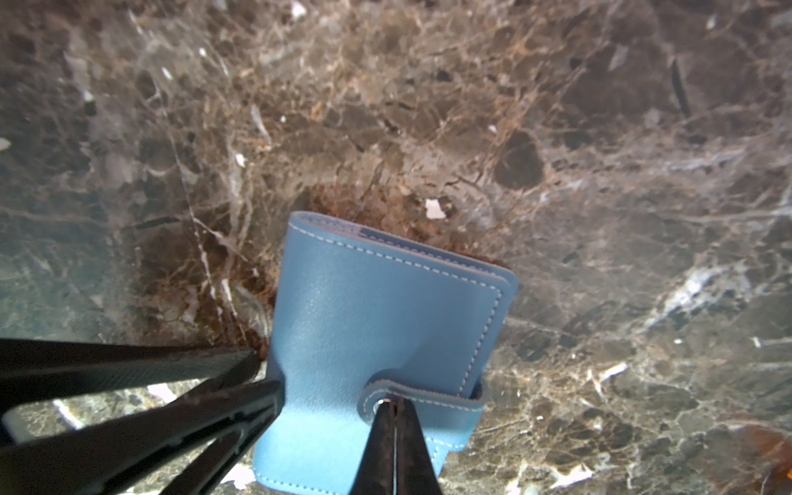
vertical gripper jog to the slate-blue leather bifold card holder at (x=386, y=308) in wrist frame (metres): 0.033 up
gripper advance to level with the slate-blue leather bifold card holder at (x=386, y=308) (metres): 0.011
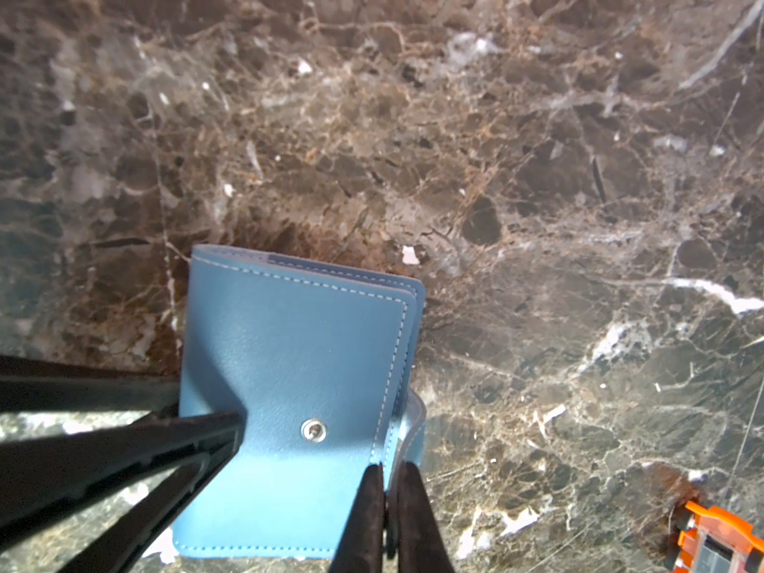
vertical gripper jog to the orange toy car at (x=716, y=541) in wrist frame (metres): 0.080 down
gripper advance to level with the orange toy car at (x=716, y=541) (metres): 0.025
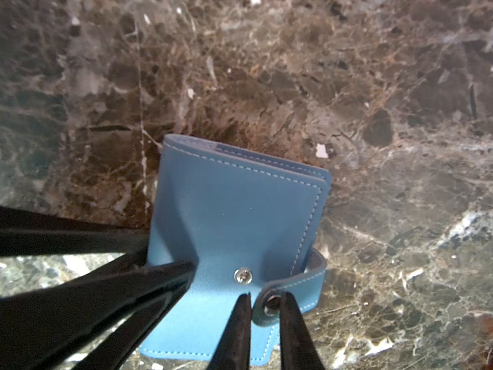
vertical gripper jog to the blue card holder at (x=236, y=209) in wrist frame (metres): 0.032 up
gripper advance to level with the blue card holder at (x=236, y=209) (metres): 0.020
